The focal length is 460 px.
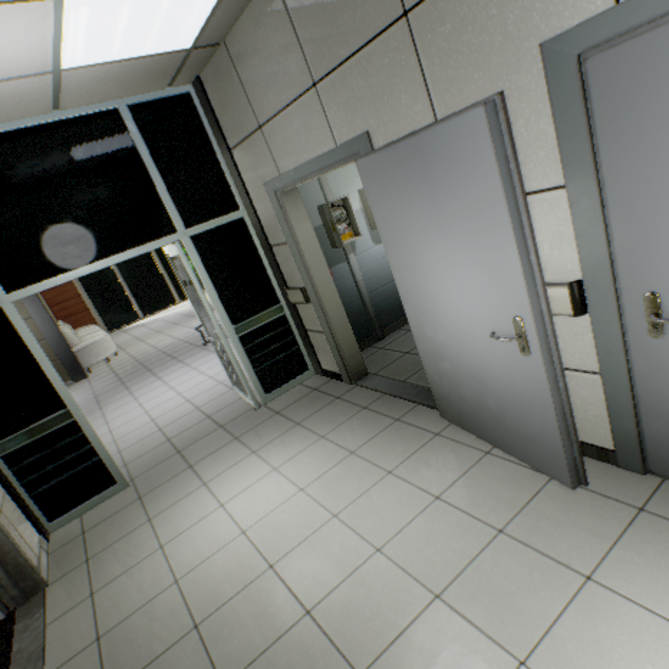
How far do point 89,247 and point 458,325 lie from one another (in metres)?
3.47

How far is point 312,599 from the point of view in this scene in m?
2.49

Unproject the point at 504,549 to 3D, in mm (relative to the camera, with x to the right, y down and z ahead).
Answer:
(888, 1118, 2289)

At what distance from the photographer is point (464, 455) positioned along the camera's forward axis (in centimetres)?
311

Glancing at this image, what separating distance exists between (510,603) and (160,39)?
418cm

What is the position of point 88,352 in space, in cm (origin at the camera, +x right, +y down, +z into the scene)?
(-559, 43, 1100)

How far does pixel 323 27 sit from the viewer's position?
289 centimetres

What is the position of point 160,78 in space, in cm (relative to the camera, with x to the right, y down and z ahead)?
(-151, -224, 424)

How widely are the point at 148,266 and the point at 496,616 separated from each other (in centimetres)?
1718

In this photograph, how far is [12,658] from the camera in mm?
3007

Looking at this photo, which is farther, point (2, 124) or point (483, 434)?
point (2, 124)

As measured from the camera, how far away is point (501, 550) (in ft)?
7.51

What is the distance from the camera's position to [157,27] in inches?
129

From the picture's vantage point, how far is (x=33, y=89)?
359 centimetres

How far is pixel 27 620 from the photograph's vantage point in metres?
3.30

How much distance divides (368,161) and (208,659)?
2948 mm

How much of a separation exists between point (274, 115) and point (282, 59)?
47cm

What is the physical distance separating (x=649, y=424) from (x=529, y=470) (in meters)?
0.77

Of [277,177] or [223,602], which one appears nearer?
[223,602]

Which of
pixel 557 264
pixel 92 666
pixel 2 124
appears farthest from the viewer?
pixel 2 124

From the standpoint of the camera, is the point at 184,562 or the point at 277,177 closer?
the point at 184,562

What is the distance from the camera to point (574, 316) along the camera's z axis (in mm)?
2244

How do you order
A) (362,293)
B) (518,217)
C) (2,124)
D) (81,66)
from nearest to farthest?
(518,217) → (81,66) → (2,124) → (362,293)
